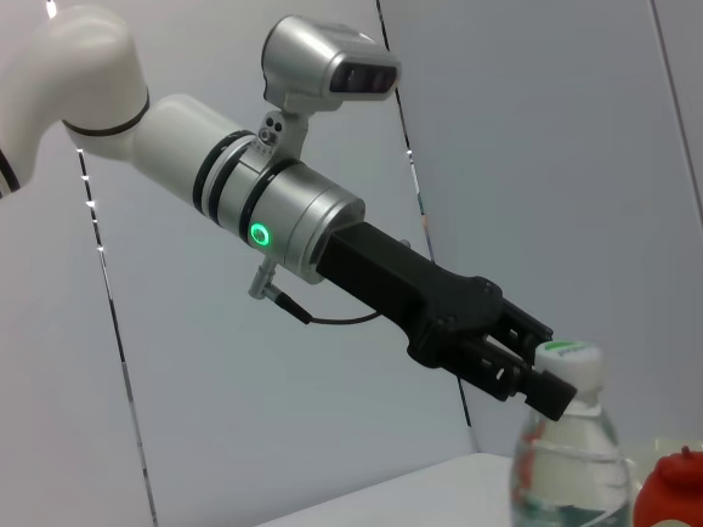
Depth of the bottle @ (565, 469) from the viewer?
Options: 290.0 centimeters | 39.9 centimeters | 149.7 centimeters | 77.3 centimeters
39.9 centimeters

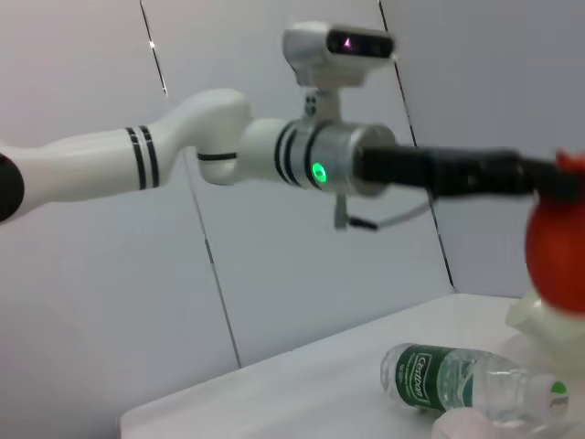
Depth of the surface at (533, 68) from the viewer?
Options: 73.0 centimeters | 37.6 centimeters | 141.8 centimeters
73.0 centimeters

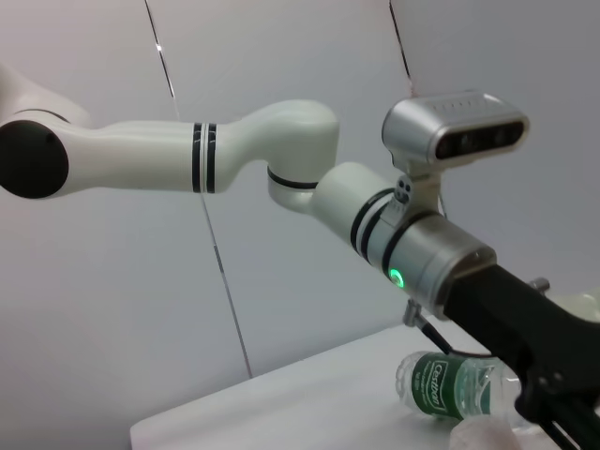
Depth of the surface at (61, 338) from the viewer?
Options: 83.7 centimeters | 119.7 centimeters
83.7 centimeters

